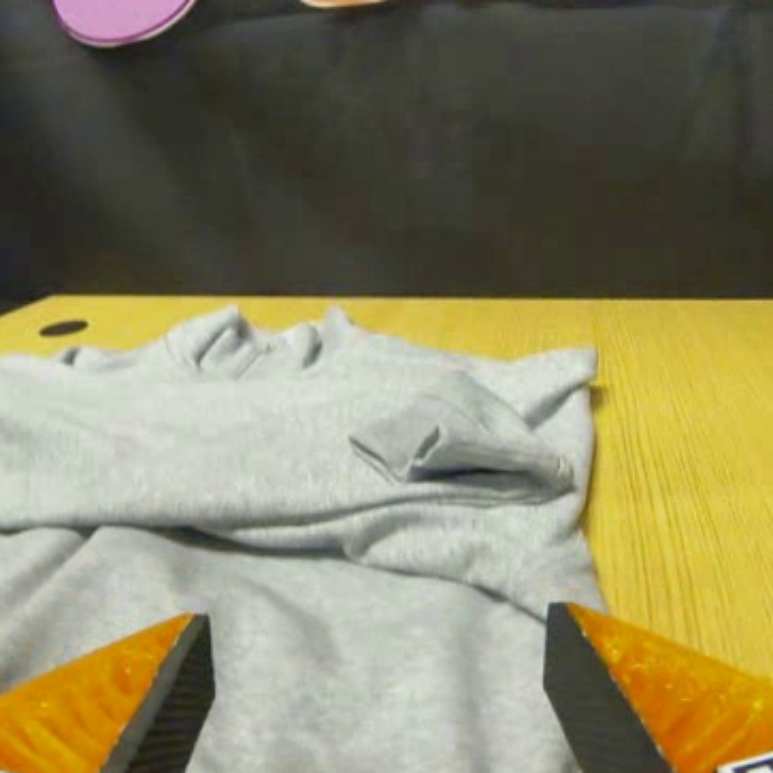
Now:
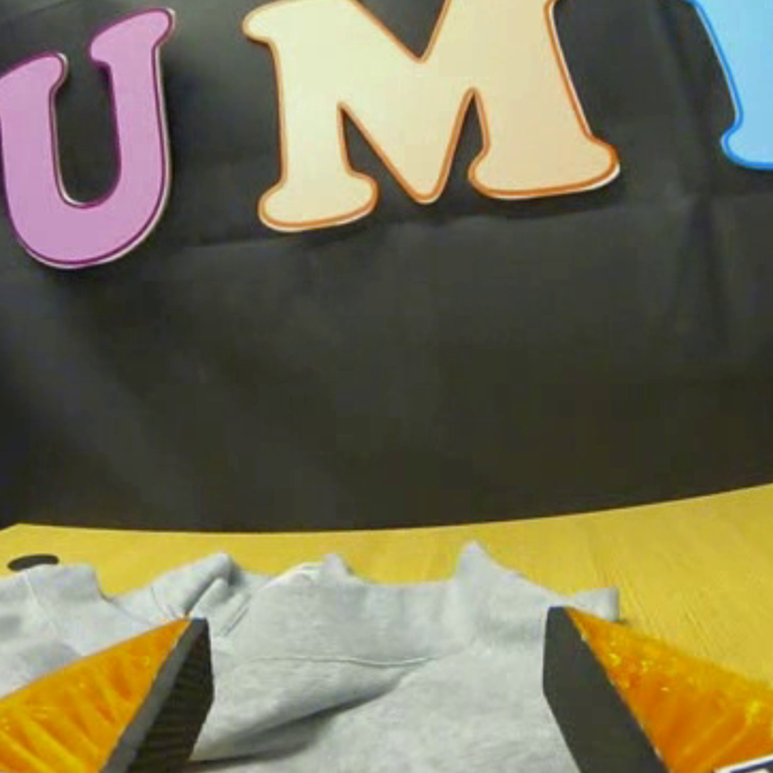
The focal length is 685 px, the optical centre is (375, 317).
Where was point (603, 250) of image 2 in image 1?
[632, 45]
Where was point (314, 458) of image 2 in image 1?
[336, 228]
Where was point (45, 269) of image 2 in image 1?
[85, 48]
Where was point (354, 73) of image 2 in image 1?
out of view
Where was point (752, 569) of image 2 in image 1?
[741, 361]
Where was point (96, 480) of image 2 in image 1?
[127, 251]
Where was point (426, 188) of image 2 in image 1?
out of view
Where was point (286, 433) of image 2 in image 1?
[311, 202]
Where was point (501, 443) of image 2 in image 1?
[517, 223]
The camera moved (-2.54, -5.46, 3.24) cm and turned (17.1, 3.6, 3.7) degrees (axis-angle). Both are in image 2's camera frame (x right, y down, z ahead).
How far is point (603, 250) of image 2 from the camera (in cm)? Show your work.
In image 1: (632, 45)
Lens distortion: too large to triangulate
Estimated depth: about 67.0 cm
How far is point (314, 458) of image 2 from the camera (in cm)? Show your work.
In image 1: (336, 228)
Lens distortion: too large to triangulate
Estimated depth: about 72.4 cm
